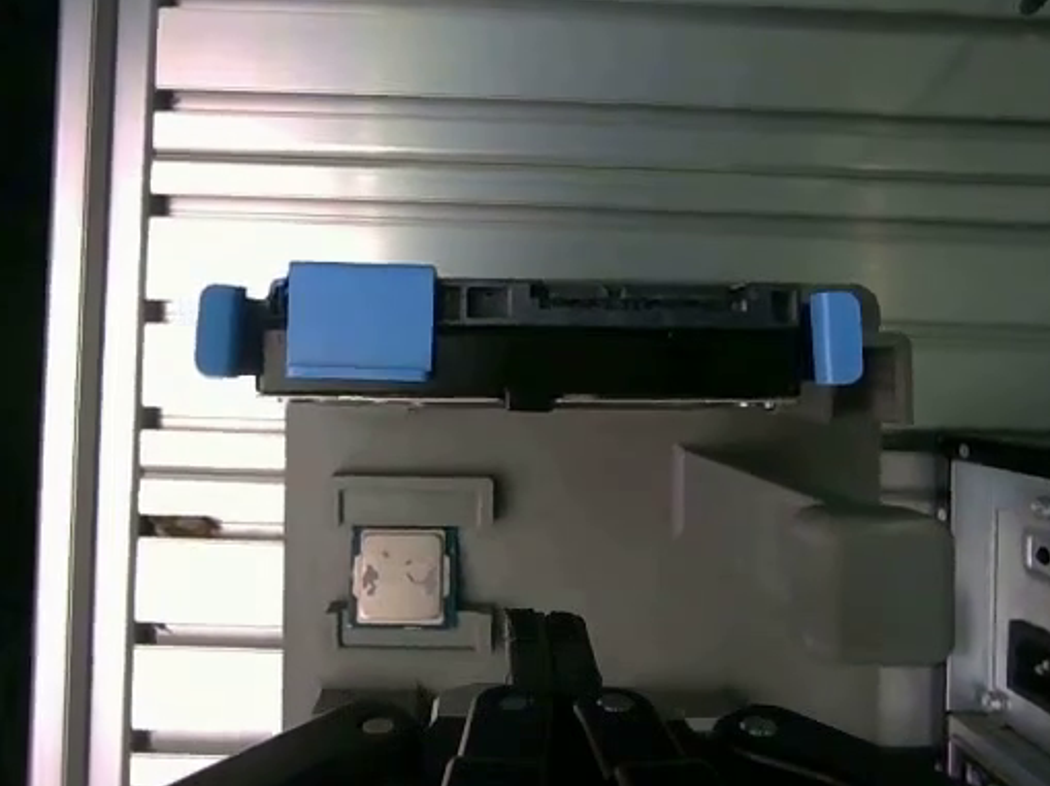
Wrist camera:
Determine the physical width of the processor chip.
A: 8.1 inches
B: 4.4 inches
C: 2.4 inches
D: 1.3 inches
D: 1.3 inches
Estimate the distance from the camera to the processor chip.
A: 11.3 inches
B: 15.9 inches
A: 11.3 inches
